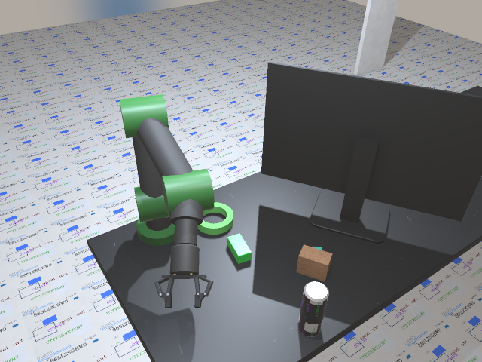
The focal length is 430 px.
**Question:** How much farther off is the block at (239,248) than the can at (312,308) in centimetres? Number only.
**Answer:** 24

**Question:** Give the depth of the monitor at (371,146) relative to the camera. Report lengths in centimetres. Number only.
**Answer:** 110

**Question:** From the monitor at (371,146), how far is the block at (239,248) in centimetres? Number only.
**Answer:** 43

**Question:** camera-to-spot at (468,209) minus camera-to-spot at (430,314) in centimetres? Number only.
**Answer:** -54

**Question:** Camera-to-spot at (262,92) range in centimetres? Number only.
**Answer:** 361

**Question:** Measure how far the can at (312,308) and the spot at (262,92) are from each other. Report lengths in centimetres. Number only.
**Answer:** 289

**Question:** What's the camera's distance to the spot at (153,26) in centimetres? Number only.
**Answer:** 493

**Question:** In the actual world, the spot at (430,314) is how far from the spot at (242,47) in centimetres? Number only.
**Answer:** 332

